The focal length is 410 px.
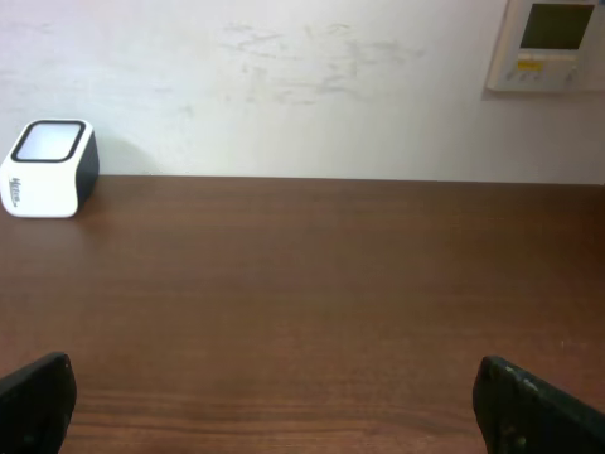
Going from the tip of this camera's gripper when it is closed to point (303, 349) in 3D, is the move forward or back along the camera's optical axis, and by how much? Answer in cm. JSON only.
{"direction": "forward", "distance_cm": 23.4}

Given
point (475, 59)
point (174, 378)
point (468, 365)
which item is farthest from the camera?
point (475, 59)

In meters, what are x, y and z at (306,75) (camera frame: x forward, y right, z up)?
(0.562, 0.005, 0.208)

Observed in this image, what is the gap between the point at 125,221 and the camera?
483 millimetres

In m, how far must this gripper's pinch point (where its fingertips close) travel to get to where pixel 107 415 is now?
0.227

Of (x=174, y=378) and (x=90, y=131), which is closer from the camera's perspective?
(x=174, y=378)

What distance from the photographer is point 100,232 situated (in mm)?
459

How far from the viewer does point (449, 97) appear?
59.7cm

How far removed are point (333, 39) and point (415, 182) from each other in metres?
0.250

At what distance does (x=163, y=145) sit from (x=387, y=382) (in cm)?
45.4

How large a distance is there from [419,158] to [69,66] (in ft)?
1.690

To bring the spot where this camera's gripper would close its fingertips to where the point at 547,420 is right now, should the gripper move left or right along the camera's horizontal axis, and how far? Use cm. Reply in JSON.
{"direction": "right", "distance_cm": 5.0}

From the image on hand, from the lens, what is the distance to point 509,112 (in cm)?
61.8

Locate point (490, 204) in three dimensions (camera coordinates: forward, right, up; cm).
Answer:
(60.4, 26.8, 3.2)

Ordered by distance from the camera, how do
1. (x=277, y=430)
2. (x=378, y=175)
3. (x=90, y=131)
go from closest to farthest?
(x=277, y=430) < (x=90, y=131) < (x=378, y=175)

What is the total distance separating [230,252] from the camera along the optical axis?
0.443 m

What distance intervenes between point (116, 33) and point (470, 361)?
54.6cm

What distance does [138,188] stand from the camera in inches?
22.29

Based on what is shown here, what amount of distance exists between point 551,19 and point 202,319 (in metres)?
0.574

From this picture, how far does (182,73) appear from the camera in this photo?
543 mm

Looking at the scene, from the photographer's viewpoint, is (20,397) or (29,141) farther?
(29,141)

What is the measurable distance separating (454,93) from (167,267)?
46.1 cm

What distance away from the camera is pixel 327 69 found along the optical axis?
0.561 meters

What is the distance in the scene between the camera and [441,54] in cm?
56.6

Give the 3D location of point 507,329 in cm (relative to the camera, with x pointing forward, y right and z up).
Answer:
(37.3, 18.0, -9.1)

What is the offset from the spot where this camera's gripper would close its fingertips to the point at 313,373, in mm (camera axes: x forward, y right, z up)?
(215, 15, -76)

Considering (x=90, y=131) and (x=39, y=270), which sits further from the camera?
(x=90, y=131)
